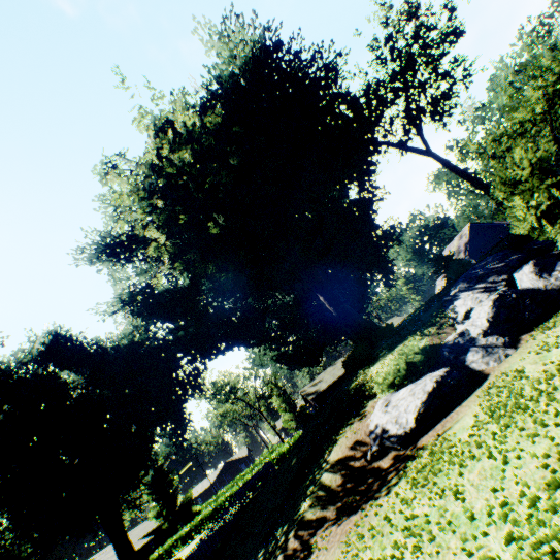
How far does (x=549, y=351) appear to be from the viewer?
9.23 m

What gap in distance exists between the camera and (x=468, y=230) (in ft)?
208

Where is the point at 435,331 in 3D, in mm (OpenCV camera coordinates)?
(6969, 2355, 14894)

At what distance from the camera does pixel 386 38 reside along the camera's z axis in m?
25.0

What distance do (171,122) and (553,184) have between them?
2558 centimetres

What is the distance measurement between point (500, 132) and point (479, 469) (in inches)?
2223

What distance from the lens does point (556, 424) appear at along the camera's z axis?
5729 millimetres

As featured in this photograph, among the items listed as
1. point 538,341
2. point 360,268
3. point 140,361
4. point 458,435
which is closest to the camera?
point 458,435

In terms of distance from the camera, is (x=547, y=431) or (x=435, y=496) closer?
(x=547, y=431)

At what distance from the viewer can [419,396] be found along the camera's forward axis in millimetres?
11308

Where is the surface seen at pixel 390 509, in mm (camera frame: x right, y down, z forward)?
(2515, 5272, 7363)

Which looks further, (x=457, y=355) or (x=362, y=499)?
(x=457, y=355)

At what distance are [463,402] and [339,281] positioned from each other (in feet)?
98.9

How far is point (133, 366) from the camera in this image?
32.8 m

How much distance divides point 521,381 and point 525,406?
1734mm

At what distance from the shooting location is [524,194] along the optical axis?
10.5 metres

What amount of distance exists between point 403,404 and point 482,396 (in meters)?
2.77

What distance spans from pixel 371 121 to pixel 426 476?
2819 centimetres

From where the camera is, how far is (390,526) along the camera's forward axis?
660 centimetres

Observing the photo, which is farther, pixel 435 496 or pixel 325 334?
pixel 325 334

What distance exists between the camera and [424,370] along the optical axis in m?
13.1

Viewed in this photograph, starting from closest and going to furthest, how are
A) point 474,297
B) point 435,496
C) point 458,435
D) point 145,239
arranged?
point 435,496
point 458,435
point 474,297
point 145,239

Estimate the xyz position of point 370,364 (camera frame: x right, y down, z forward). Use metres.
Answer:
(5.16, 4.88, 18.78)
